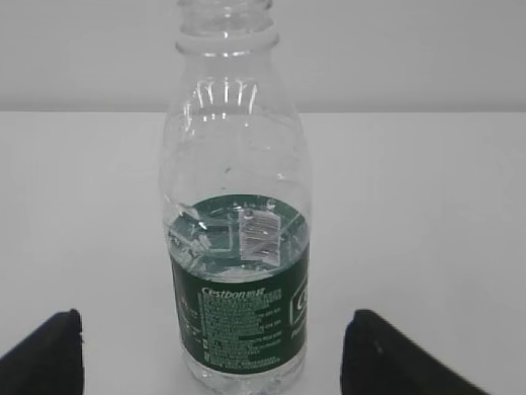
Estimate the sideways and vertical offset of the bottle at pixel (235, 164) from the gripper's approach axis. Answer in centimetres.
right: 1.1, then up: 2.1
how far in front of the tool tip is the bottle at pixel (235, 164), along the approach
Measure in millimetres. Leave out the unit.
66
